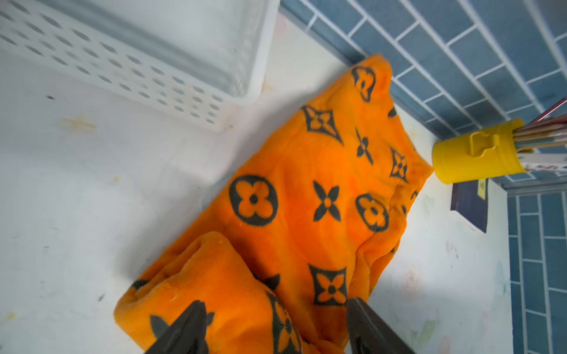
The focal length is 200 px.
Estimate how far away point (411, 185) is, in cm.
34.3
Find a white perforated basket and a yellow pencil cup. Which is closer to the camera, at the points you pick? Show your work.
White perforated basket: at (81, 41), depth: about 13.0 cm
Yellow pencil cup: at (477, 155), depth: about 35.4 cm
Comparison: 13.0 < 35.4
Closer: white perforated basket
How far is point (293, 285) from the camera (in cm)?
21.3
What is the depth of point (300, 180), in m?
0.223
